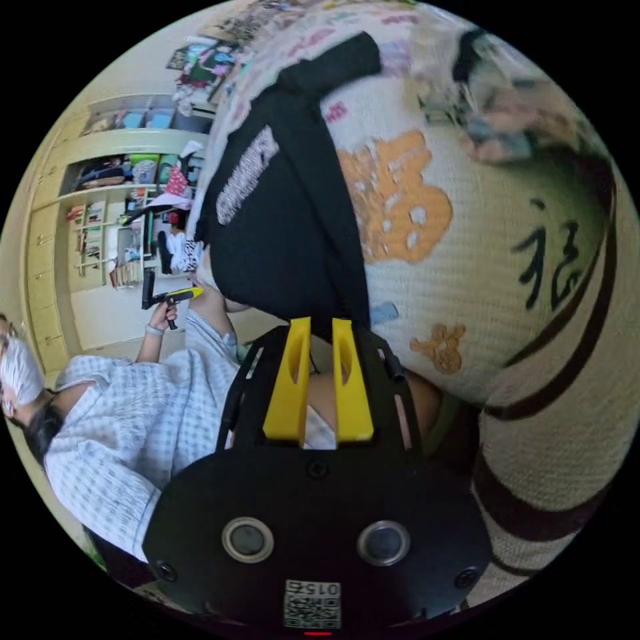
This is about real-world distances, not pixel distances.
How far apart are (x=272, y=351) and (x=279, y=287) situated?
0.719ft

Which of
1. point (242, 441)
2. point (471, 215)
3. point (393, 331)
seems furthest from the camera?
point (393, 331)

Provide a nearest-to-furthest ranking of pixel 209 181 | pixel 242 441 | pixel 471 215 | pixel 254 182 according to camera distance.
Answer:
1. pixel 242 441
2. pixel 471 215
3. pixel 254 182
4. pixel 209 181

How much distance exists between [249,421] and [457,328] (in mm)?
164

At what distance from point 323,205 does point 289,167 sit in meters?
0.115

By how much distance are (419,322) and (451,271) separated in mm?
54

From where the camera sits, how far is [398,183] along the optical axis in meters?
0.141

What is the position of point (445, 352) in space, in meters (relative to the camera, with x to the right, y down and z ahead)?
(0.111, 0.024, 0.146)

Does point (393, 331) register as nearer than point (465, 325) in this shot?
No

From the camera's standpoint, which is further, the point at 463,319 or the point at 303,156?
the point at 303,156

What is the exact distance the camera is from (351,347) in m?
0.093

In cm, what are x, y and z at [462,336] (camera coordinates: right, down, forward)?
(12.0, 0.9, 13.3)

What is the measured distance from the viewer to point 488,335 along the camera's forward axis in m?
0.118

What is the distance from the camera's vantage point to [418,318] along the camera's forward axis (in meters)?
0.159

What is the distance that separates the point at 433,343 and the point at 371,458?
0.139 metres

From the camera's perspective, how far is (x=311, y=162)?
0.196 metres

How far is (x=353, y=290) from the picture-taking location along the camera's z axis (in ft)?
0.650

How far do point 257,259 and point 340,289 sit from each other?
0.197m

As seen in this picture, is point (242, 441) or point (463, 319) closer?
point (242, 441)

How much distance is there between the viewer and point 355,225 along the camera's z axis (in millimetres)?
181

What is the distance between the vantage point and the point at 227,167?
0.385 metres

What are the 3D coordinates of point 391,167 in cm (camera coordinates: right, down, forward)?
(7.0, -15.6, 13.9)

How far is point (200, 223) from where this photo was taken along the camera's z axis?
581mm
